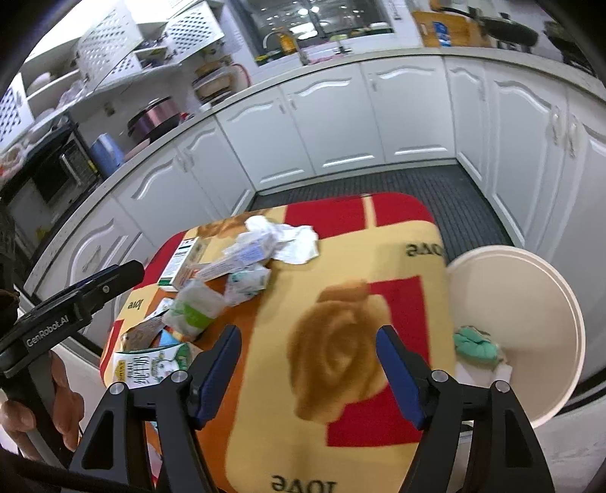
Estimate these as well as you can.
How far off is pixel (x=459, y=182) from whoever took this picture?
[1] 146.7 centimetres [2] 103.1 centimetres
[2] 103.1 centimetres
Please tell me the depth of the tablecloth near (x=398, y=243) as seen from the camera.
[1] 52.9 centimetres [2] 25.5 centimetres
[2] 25.5 centimetres
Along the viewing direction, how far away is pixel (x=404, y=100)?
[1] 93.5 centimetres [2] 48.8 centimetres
[1] 93.5 centimetres
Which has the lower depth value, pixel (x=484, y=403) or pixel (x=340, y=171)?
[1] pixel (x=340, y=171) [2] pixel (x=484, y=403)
[2] pixel (x=484, y=403)
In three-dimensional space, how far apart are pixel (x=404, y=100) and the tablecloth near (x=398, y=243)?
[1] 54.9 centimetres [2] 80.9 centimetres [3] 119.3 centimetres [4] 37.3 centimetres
[3] 119.3 centimetres
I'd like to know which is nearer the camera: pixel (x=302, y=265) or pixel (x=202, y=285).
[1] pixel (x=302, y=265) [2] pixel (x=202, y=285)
[2] pixel (x=202, y=285)
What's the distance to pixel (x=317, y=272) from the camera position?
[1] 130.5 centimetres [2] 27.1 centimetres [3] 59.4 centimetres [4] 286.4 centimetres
[2] 27.1 centimetres
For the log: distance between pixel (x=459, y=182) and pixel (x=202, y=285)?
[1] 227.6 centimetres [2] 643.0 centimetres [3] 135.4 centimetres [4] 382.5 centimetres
[3] 135.4 centimetres
